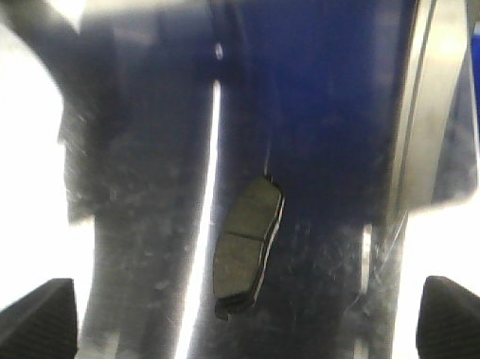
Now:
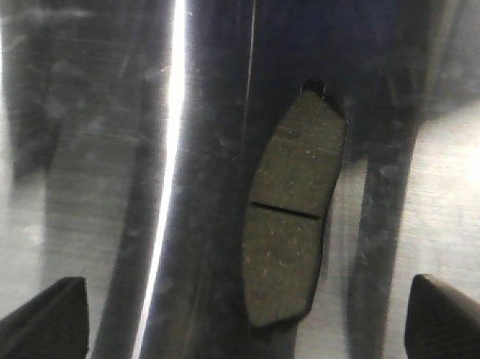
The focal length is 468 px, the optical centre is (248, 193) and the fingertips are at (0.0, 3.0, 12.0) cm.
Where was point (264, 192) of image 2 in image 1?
[230, 225]
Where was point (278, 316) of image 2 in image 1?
[232, 292]
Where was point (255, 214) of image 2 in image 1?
[224, 236]
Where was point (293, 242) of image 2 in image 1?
[245, 251]
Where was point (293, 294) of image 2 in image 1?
[242, 280]
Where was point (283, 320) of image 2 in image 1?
[235, 295]
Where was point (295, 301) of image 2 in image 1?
[243, 284]
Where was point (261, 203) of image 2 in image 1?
[228, 231]
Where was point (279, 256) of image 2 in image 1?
[236, 258]
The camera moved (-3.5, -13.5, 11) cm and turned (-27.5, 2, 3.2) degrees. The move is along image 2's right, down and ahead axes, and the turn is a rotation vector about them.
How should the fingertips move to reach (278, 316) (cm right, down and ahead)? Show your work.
Match in image 1: (232, 292)
Lens distortion: small
Corrected for the turn = (232, 292) rotated by (27.5, -2, -3.2) degrees = (214, 64)
Disparity in y = 64 - 316 = -252 px
Pixels from centre = 64 - 193 = -129 px
Depth = (focal length * move down - pixels from centre * move ahead) / disparity = (468 * (-13.5) - (-129) * 11) / (-252) = (-6318 - (-1419)) / (-252) = -4899 / (-252) = 19.4 cm
Right of the camera = (x - centre x) * depth / focal length = (278 - 248) * 19.4 / 468 = 1.2 cm
Down from the camera = (y - centre y) * depth / focal length = (316 - 193) * 19.4 / 468 = 5.1 cm
From the fingertips = (right, down, depth) - fingertips = (1.2, 5.1, 19.4) - (0.0, 3.0, 12.0) = (1.2, 2.1, 7.4) cm
Between the fingers? no
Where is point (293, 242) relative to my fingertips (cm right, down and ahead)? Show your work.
Match in image 1: (245, 251)
Lens distortion: small
Corrected for the turn = (245, 251) rotated by (27.5, -2, -3.2) degrees = (224, 19)
Disparity in y = 19 - 242 = -223 px
Pixels from centre = 19 - 193 = -174 px
Depth = (focal length * move down - pixels from centre * move ahead) / disparity = (468 * (-13.5) - (-174) * 11) / (-223) = (-6318 - (-1914)) / (-223) = -4404 / (-223) = 19.7 cm
Right of the camera = (x - centre x) * depth / focal length = (293 - 248) * 19.7 / 468 = 1.9 cm
Down from the camera = (y - centre y) * depth / focal length = (242 - 193) * 19.7 / 468 = 2.1 cm
From the fingertips = (right, down, depth) - fingertips = (1.9, 2.1, 19.7) - (0.0, 3.0, 12.0) = (1.9, -0.9, 7.7) cm
Between the fingers? no
